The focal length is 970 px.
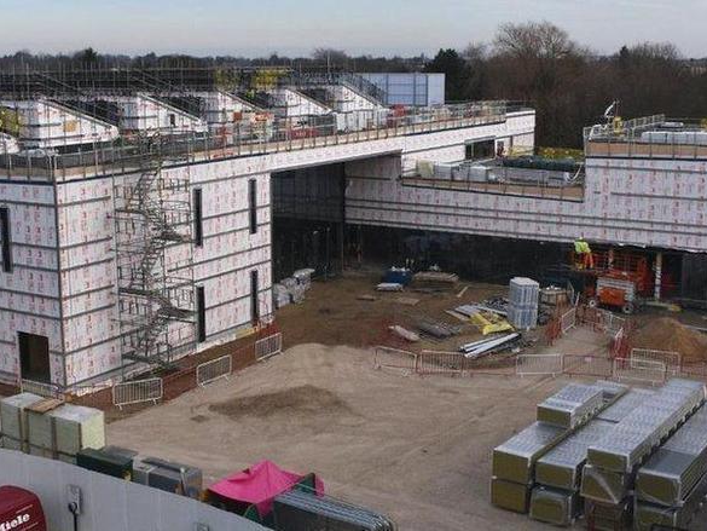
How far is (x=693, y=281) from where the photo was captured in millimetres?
41365

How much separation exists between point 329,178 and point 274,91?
38.6 ft

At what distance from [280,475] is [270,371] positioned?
1206 cm

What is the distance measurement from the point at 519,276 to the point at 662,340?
11.8 m

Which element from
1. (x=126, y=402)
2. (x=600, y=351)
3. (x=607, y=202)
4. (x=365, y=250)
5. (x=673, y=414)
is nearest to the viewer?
(x=673, y=414)

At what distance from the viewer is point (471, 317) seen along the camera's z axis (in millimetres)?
38799

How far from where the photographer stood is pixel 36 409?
2366cm

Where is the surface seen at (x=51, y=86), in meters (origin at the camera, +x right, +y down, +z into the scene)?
(-18.04, -10.69, 57.44)

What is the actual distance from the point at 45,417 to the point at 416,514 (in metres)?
9.21

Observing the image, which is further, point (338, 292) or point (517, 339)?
point (338, 292)

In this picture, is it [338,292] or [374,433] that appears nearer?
[374,433]

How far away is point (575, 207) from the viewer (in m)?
42.8

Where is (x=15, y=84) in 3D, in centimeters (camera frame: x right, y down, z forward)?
(-1954, -1048, 5546)

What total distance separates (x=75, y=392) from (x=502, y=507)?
14355 millimetres

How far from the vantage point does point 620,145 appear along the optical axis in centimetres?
4161

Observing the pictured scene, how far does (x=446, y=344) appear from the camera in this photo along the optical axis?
35.9 meters

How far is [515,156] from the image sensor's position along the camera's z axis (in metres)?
57.1

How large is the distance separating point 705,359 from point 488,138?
26.0 metres

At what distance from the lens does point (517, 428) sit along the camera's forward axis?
2741 cm

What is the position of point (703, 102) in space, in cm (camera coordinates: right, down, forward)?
(2742, -1278, 7750)

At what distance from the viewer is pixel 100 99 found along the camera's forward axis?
53387 mm

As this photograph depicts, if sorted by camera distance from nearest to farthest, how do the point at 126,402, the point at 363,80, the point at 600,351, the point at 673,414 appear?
the point at 673,414 < the point at 126,402 < the point at 600,351 < the point at 363,80

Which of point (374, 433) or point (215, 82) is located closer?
point (374, 433)
